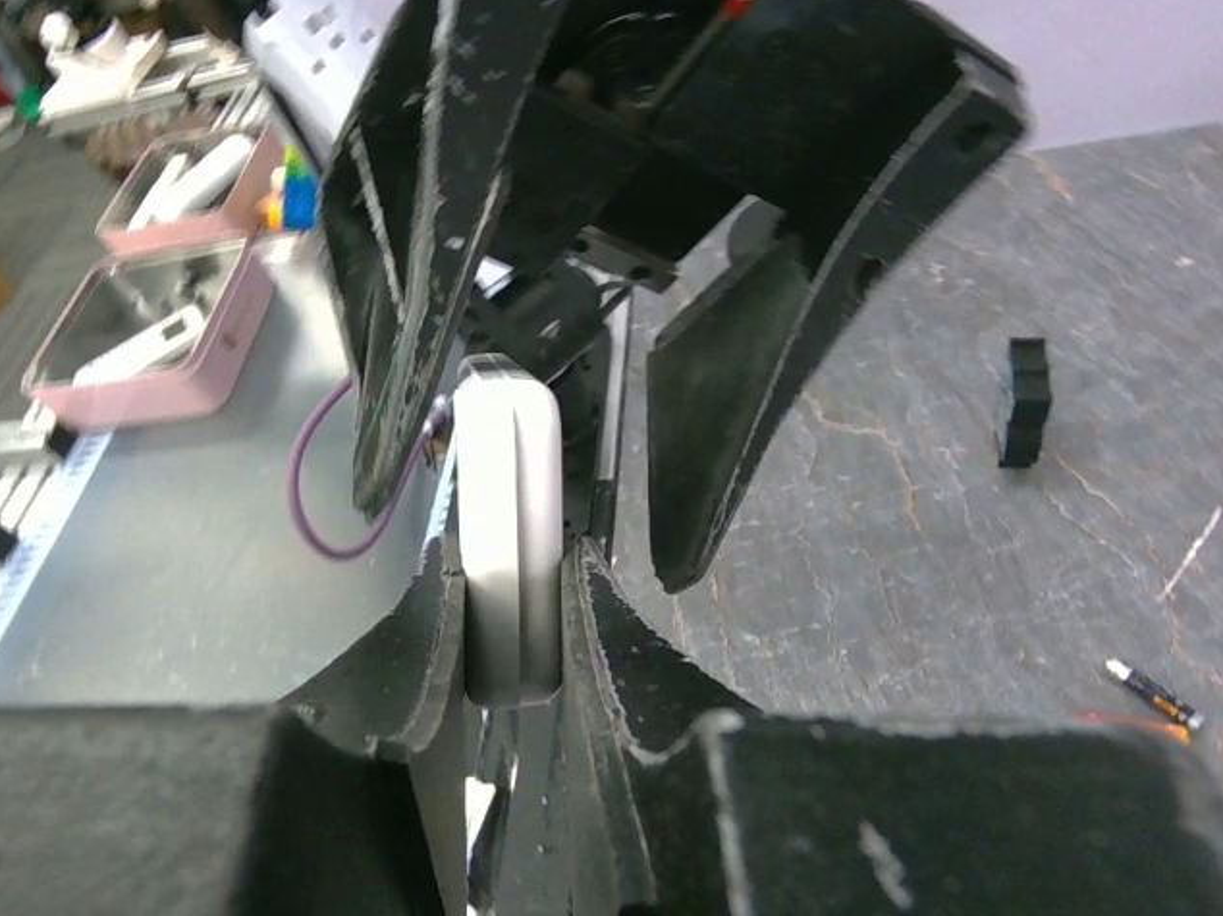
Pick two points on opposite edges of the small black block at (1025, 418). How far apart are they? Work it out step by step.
Actual span ~ 7.4 cm
Endpoints: (1022, 467), (1032, 338)
Apparent span = sqrt((1032 - 1022)**2 + (467 - 338)**2) = 129 px
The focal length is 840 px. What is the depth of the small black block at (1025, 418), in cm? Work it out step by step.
Depth = focal length * actual span / apparent span = 840 * 7.4 / 129 = 48.2 cm
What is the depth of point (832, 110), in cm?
17.0
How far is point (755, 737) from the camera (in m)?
0.033
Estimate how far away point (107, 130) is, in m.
1.215
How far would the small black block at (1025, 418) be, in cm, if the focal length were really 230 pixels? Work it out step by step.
Depth = focal length * actual span / apparent span = 230 * 7.4 / 129 = 13.2 cm
